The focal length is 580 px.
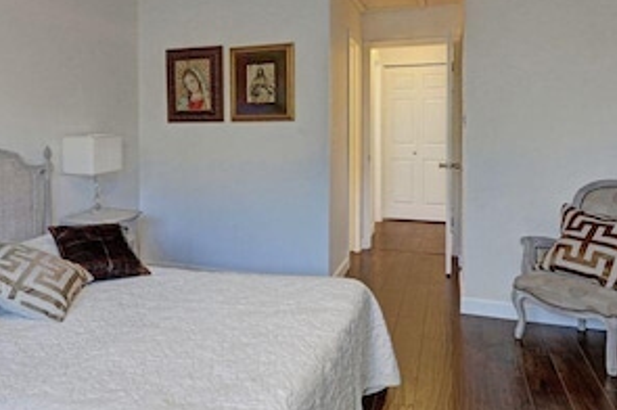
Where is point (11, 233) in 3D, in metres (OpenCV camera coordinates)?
(-1.82, 0.18, 3.34)

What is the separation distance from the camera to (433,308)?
464 cm

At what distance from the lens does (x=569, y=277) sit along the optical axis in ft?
12.6

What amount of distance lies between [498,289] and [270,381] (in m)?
2.89

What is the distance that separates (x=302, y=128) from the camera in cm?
468

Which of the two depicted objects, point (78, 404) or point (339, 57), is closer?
point (78, 404)

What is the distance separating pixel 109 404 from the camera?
1718mm

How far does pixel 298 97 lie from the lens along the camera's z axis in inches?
182

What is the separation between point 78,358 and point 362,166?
479 centimetres

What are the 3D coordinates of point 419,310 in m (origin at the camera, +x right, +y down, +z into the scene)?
(0.75, 0.74, 4.58)

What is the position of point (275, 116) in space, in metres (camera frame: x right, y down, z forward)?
(-0.29, -0.73, 4.70)

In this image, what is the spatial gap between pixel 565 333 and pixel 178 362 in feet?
9.74

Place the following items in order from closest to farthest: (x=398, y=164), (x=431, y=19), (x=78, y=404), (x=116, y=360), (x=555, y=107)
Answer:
(x=78, y=404) < (x=116, y=360) < (x=555, y=107) < (x=431, y=19) < (x=398, y=164)

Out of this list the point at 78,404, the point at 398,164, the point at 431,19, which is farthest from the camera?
the point at 398,164

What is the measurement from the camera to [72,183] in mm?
3971

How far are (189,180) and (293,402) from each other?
3323 mm

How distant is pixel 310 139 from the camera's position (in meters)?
4.67

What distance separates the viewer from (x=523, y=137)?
4264 millimetres

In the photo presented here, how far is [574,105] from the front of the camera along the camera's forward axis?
4168mm

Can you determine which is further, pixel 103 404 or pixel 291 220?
pixel 291 220

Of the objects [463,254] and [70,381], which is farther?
[463,254]

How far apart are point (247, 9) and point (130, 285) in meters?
2.65

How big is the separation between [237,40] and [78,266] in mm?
2537
